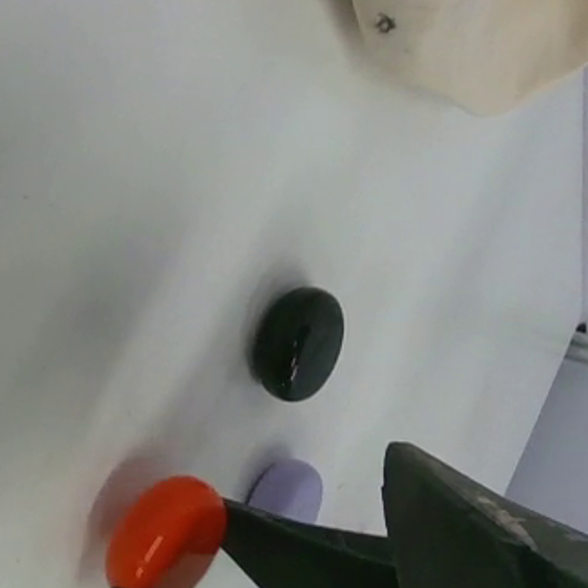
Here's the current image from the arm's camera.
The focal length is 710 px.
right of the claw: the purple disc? Yes
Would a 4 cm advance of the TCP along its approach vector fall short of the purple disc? Yes
